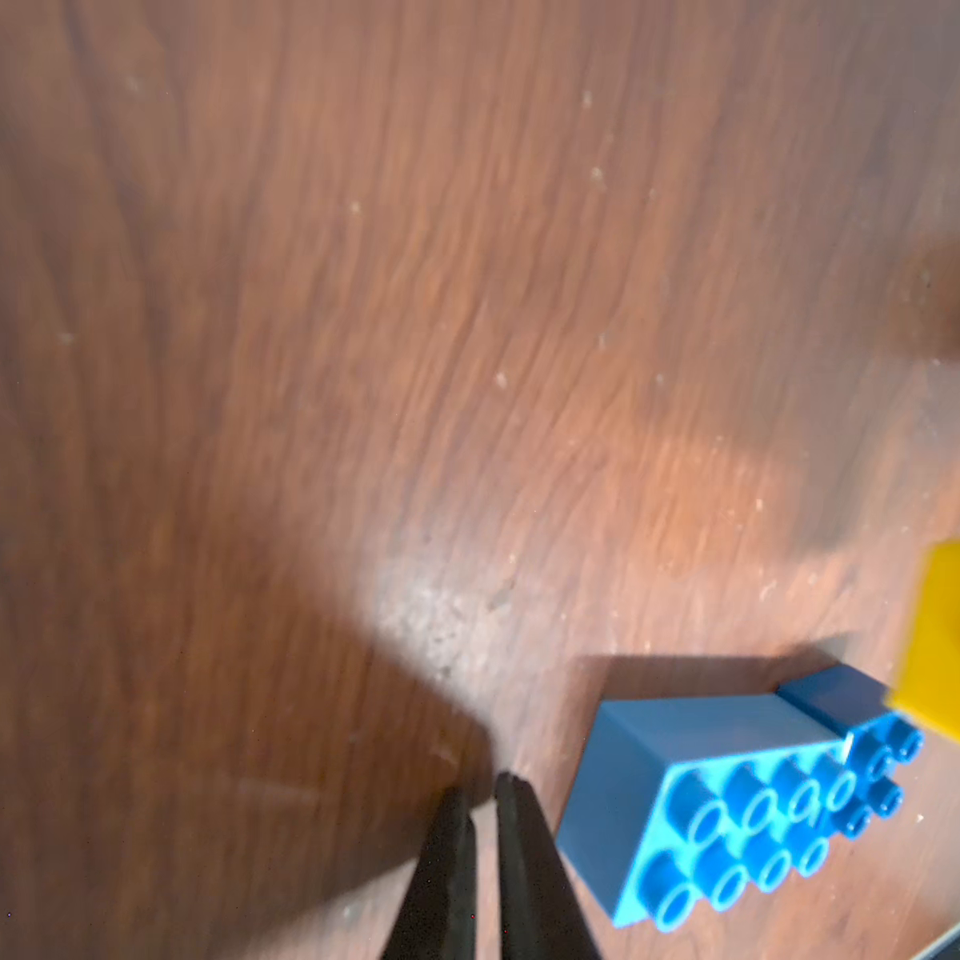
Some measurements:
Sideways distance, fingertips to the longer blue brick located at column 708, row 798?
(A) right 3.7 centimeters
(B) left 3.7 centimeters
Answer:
(A) right 3.7 centimeters
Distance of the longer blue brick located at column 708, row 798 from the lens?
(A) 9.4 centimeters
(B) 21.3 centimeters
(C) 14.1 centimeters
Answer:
(A) 9.4 centimeters
